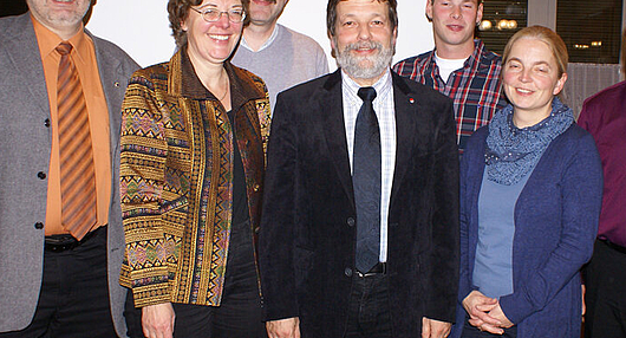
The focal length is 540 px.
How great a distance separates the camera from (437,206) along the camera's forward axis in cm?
189

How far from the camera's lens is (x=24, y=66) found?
1.94 m

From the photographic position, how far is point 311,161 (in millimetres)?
1860

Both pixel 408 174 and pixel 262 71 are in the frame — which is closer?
pixel 408 174

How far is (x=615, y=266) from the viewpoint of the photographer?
2.16 meters

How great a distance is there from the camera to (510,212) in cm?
187

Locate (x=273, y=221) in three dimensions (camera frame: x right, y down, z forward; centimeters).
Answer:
(-13, 18, 185)

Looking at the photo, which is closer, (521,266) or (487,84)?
(521,266)

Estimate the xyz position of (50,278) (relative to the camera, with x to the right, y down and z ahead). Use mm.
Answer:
(-944, 393, 1971)

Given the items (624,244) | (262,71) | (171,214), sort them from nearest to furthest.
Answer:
(171,214)
(624,244)
(262,71)

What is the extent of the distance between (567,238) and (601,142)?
0.67m

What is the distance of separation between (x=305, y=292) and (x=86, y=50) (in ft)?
4.17

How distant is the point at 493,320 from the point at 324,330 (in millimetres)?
591

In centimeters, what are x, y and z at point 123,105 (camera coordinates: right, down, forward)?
(-62, -21, 178)

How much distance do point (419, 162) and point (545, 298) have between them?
24.4 inches

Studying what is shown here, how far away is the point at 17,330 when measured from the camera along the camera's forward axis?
192 cm

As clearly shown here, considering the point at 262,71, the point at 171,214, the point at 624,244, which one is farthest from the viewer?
the point at 262,71

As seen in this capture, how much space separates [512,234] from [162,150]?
1.23 metres

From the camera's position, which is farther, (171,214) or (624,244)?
(624,244)

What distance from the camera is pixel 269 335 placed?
75.8 inches

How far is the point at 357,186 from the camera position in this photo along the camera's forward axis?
1857 millimetres

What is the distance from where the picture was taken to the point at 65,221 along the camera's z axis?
1948 millimetres

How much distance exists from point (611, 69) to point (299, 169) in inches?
275
